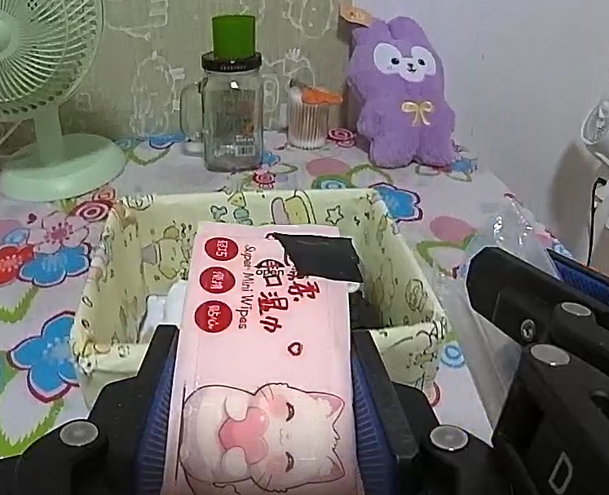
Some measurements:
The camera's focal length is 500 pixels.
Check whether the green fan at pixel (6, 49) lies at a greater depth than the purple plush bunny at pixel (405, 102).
no
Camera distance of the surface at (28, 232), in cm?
The depth of the surface at (28, 232) is 48.0 cm.
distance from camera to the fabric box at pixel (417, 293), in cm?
The camera sees the fabric box at pixel (417, 293) at a depth of 28.5 cm.
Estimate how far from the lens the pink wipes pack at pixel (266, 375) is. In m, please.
From where the picture was taken, the pink wipes pack at pixel (266, 375) is about 0.107 m away.
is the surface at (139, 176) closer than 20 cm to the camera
no
